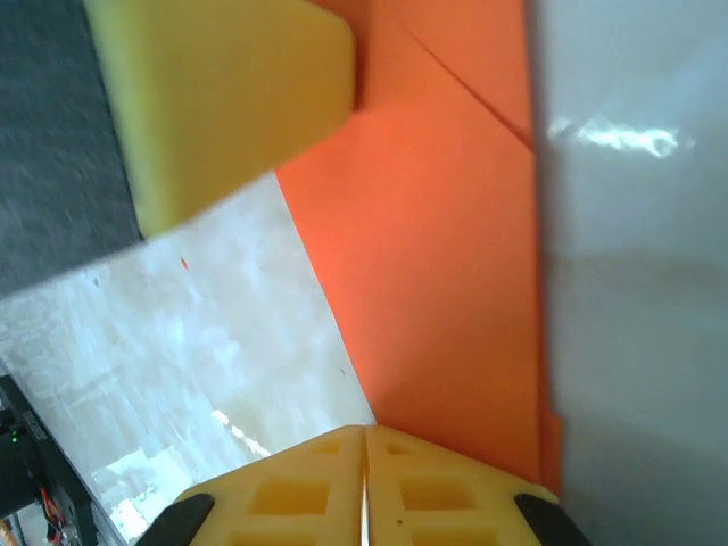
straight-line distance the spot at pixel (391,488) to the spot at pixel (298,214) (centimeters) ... 5
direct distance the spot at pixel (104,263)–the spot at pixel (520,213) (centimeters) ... 17
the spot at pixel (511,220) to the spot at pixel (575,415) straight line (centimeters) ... 3
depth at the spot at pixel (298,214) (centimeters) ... 9
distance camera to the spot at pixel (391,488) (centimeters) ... 7
